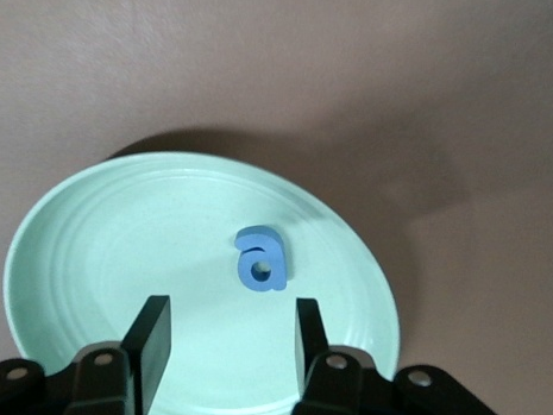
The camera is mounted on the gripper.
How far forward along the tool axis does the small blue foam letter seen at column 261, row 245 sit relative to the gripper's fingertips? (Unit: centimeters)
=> Estimated 6 cm.
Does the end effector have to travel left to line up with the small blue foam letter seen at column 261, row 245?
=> no
